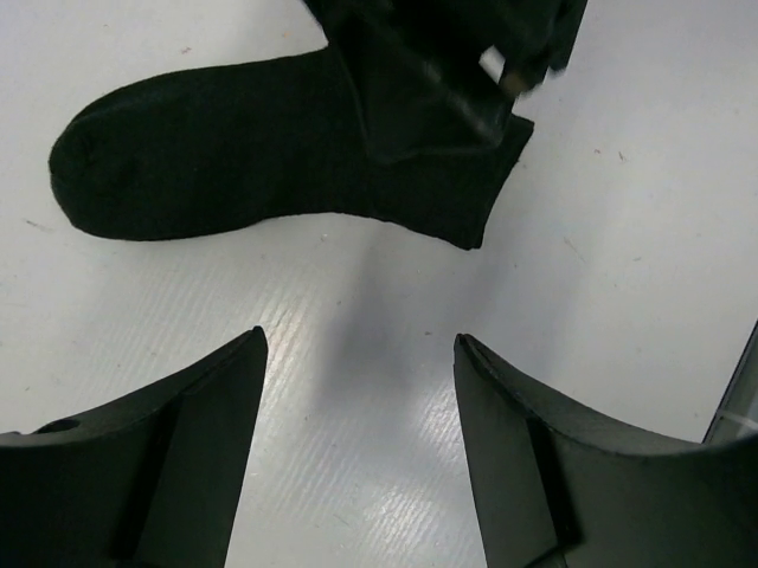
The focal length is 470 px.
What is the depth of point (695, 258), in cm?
26.2
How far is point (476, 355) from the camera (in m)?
0.122
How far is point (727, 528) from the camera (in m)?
0.038
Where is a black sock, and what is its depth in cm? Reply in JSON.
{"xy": [196, 153], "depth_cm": 25.1}
